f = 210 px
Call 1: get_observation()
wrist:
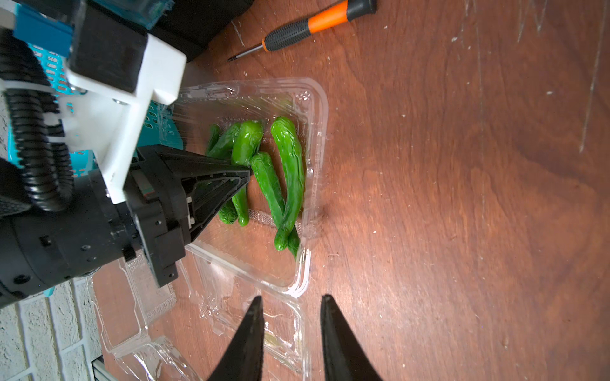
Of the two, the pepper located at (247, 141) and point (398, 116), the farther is the pepper located at (247, 141).
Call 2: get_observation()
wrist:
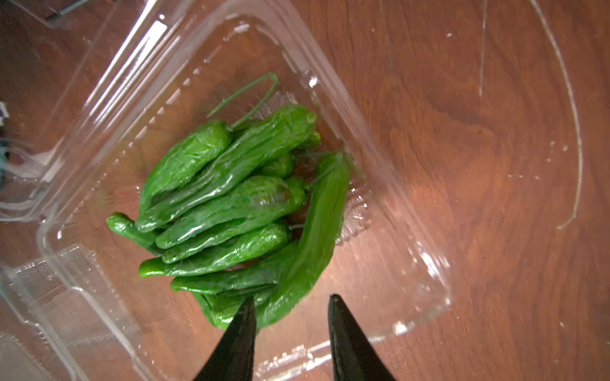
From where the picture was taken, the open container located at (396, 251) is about 13.5 cm away.
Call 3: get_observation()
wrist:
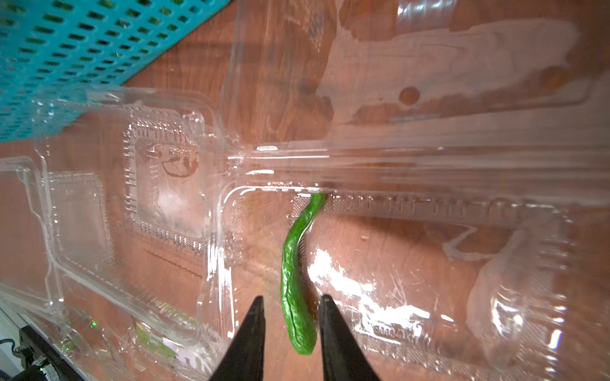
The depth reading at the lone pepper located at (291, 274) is 14.3 cm.
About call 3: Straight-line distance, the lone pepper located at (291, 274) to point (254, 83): 12.2 cm.
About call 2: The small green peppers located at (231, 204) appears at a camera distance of 11.1 cm.
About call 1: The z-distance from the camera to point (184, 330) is 32.6 cm.
